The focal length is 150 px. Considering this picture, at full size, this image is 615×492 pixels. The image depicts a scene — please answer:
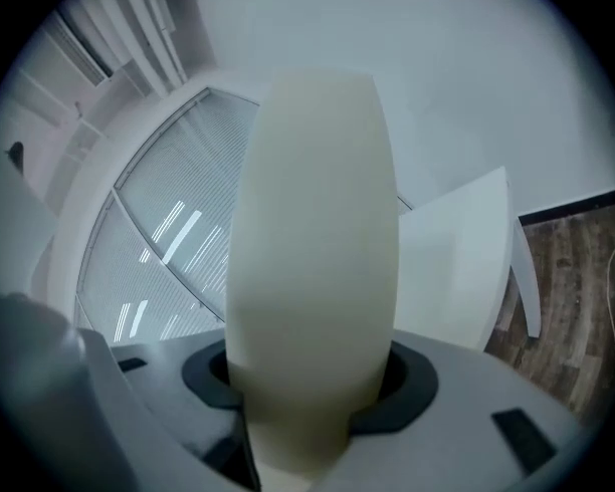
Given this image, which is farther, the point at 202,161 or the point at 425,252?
the point at 202,161

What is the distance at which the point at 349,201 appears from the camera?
0.062 m

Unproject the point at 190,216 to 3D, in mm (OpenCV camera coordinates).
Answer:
(-608, -152, 666)

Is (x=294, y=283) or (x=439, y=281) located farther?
(x=439, y=281)

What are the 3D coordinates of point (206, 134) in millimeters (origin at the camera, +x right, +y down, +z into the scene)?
(-630, -699, 710)

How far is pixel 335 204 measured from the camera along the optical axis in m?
0.062

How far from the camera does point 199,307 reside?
61.0cm

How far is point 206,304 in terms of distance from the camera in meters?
0.629

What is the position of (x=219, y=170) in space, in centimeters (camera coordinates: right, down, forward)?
(-47.5, -40.9, 70.0)

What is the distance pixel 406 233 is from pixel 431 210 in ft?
0.317

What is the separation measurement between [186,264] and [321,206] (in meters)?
0.856

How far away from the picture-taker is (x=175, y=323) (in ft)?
1.962

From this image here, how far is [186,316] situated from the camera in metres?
0.610

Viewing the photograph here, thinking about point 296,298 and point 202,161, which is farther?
point 202,161

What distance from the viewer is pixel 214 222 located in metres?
0.678

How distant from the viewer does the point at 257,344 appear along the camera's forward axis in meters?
0.056

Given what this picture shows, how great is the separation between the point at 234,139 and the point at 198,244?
63.2 centimetres

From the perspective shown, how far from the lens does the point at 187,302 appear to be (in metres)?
0.618

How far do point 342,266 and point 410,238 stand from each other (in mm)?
402

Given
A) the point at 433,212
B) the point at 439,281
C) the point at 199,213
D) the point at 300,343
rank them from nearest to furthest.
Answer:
the point at 300,343, the point at 439,281, the point at 433,212, the point at 199,213

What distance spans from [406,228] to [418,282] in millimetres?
231

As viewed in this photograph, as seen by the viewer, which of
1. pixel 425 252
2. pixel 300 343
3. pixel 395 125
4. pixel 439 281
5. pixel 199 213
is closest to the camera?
pixel 300 343

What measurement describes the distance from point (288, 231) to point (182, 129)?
4.355 feet
